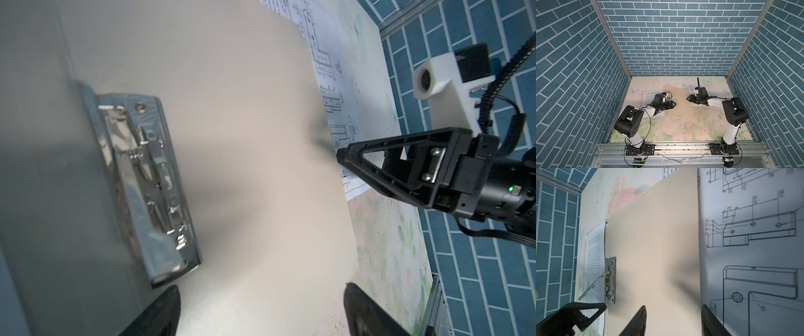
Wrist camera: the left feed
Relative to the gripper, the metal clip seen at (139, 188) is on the left.
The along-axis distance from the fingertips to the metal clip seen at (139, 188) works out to 27mm.
